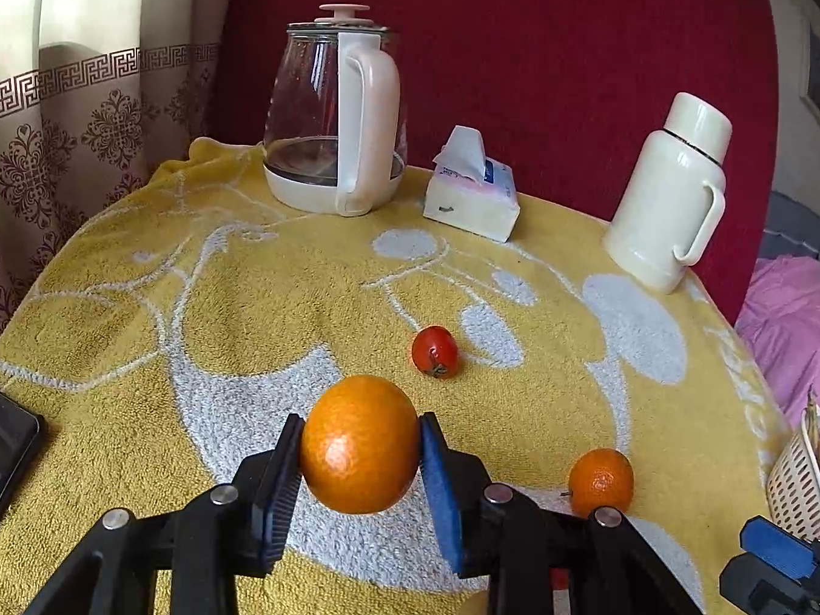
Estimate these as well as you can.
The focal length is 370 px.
In the real world, how wide is the round orange? Roughly 36 mm.
